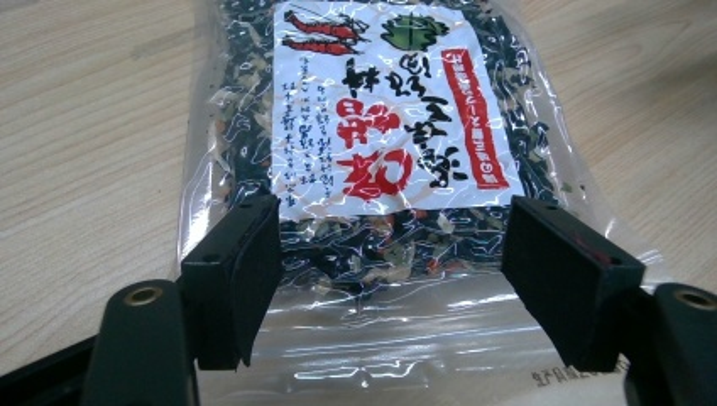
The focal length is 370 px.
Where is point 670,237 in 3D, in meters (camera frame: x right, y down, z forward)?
(0.139, 0.015, 0.162)

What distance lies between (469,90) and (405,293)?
0.10 metres

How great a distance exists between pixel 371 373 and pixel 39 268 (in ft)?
0.42

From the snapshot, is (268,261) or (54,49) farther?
(54,49)

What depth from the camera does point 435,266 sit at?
137 millimetres

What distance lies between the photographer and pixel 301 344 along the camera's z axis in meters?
0.13

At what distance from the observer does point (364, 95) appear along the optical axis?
0.16 meters

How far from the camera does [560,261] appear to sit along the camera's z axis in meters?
0.08

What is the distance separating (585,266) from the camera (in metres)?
0.07

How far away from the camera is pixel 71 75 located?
6.89 inches

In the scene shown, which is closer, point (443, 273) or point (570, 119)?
point (443, 273)

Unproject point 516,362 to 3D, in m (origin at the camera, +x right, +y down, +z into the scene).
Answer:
(0.058, 0.059, 0.134)

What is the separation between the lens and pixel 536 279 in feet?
0.28

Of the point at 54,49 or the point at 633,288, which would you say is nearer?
the point at 633,288

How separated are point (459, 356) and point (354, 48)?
0.465 ft

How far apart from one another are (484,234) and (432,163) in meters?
0.03

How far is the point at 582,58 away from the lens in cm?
20.9
